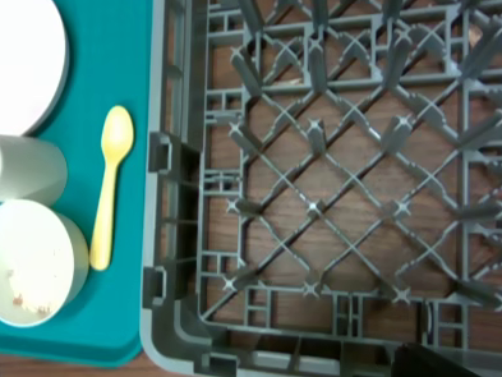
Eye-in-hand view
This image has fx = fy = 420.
Suppose the cup and a cup placed at the exact middle of the image trade positions. Which way does the cup travel, left or right? left
Turn this picture through a full turn: is the cup then on the right or left of it? left
